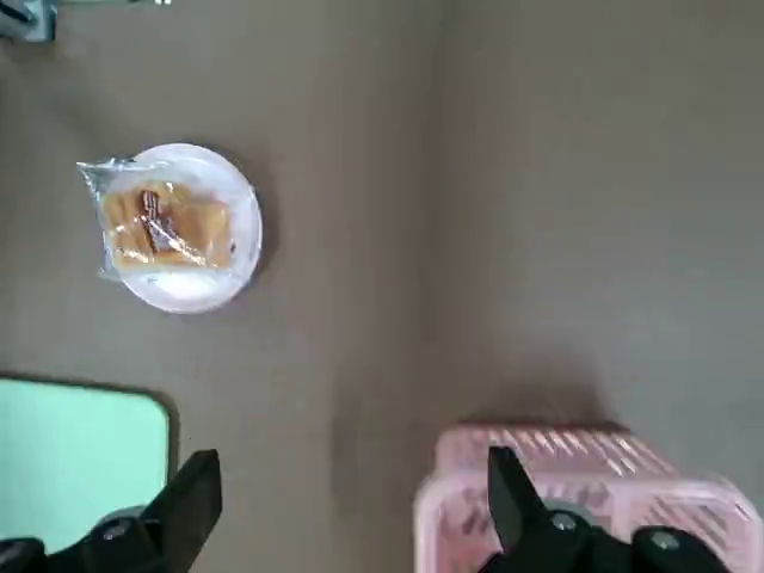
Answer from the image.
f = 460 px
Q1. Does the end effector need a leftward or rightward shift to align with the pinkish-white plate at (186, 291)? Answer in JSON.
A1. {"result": "left"}

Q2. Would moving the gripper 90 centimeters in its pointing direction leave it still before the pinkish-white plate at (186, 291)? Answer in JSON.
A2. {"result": false}

